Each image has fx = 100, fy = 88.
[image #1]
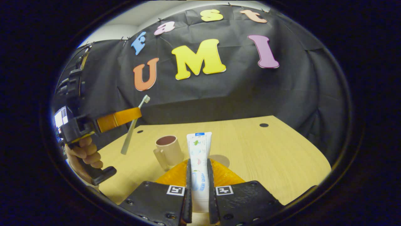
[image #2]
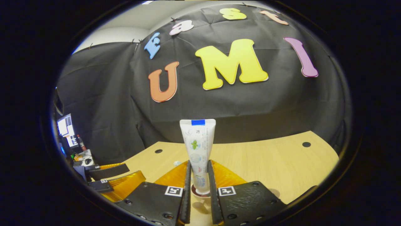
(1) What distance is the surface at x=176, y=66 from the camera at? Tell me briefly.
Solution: I'd say 625 mm.
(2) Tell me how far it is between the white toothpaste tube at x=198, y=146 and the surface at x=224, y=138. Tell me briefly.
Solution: Roughly 469 mm.
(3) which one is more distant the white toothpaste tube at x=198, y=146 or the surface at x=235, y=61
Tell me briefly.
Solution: Looks like the surface at x=235, y=61.
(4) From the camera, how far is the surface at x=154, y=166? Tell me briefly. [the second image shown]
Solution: Approximately 411 mm.
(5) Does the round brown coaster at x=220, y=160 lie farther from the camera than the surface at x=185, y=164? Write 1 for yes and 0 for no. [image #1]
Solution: 1
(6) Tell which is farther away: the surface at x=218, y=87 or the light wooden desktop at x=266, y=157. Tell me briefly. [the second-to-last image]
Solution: It would be the surface at x=218, y=87.
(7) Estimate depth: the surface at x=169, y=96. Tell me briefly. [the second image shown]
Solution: It's about 658 mm away.
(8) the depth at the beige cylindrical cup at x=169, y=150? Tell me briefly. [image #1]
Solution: Approximately 276 mm.
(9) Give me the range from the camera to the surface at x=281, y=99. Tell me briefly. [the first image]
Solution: That's 500 mm.
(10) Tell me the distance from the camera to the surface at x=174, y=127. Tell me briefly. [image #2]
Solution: It's about 637 mm away.
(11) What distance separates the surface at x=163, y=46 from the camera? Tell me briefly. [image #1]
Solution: I'd estimate 647 mm.
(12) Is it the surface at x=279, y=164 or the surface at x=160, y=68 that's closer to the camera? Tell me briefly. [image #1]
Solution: The surface at x=279, y=164 is nearer the lens.
